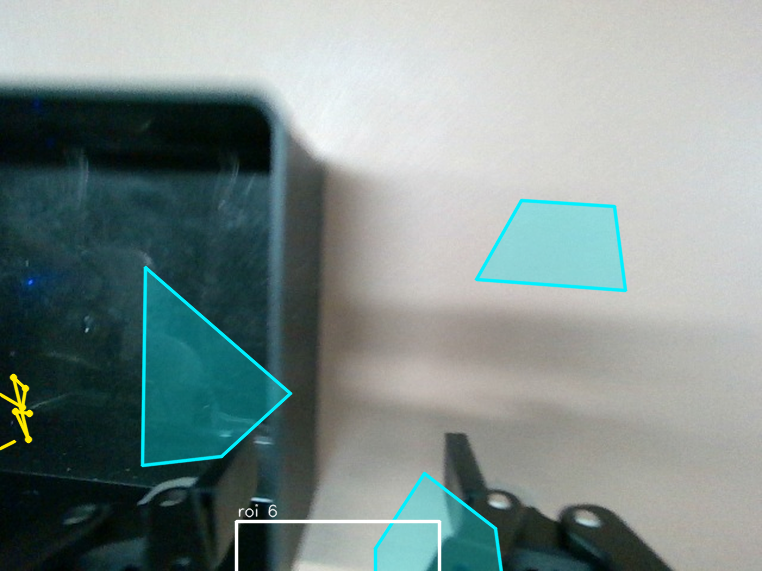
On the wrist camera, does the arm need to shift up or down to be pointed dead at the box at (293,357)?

Up from the camera's view.

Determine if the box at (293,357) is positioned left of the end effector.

Yep.

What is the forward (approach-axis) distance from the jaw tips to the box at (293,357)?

1.8 inches in the pointing direction.

